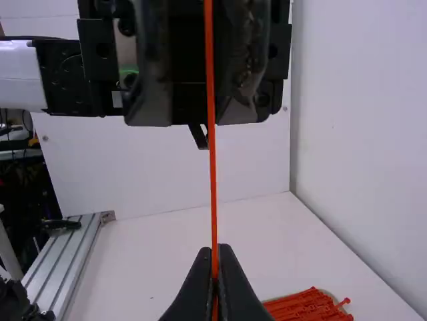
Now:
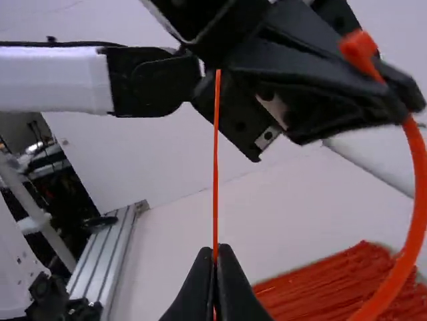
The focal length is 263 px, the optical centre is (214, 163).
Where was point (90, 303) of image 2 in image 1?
[42, 312]
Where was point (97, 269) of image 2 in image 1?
[52, 275]
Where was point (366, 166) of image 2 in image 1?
[323, 218]
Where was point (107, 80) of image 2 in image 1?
moved
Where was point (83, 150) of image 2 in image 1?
[61, 149]
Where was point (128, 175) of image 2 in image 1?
[102, 183]
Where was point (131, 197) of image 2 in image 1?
[99, 206]
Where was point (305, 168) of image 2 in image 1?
[270, 209]
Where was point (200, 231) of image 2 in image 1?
[164, 253]
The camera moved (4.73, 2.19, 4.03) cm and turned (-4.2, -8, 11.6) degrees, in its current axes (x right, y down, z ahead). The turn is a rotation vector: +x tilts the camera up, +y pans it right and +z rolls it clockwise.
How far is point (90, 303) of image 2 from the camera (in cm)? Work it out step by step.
Match in image 1: (42, 312)
Lens distortion: small
Corrected for the turn = (42, 312) rotated by (4.2, 8, -11.6) degrees = (123, 303)
Disparity in x = 123 - 90 = 33 px
Pixels from centre = 123 - 214 = -91 px
Depth = (focal length × move right - pixels from centre × move ahead) / disparity = (263 × 4.73 - (-91) × 4.03) / 33 = (1243.99 - (-366.73)) / 33 = 1610.72 / 33 = 48.8 cm
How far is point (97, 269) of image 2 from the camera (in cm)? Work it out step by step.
Match in image 1: (52, 275)
Lens distortion: small
Corrected for the turn = (52, 275) rotated by (4.2, 8, -11.6) degrees = (123, 270)
Disparity in x = 123 - 97 = 26 px
Pixels from centre = 123 - 214 = -91 px
Depth = (focal length × move right - pixels from centre × move ahead) / disparity = (263 × 4.73 - (-91) × 4.03) / 26 = (1243.99 - (-366.73)) / 26 = 1610.72 / 26 = 62.0 cm
